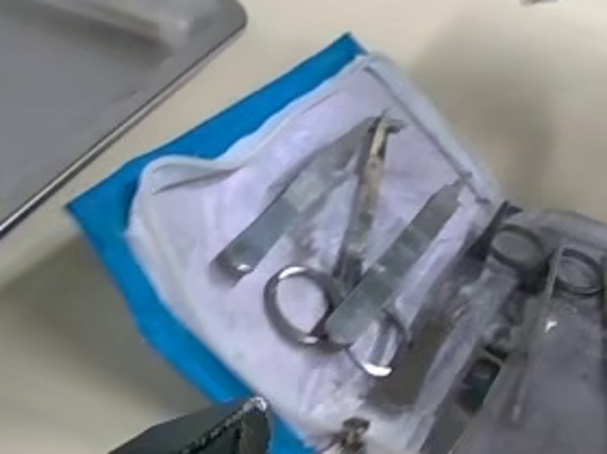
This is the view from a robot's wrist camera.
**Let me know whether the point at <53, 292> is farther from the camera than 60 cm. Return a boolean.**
False

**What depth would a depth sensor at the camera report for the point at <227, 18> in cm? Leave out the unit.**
43.2

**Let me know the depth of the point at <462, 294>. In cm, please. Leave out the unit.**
27.8

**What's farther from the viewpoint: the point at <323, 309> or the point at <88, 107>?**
point at <88, 107>

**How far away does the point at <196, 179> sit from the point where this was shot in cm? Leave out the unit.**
22.9

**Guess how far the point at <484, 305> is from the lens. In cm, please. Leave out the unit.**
27.6

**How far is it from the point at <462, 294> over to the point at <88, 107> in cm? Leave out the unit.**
17.3

